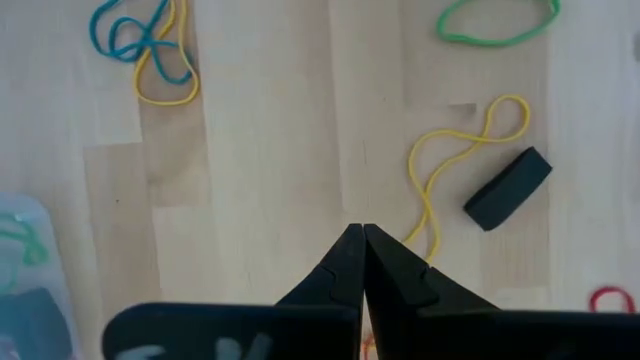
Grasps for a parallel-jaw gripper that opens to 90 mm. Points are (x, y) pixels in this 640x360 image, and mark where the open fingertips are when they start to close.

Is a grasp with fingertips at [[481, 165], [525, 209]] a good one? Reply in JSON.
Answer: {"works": true}

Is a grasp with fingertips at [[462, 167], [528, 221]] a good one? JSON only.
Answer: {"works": true}

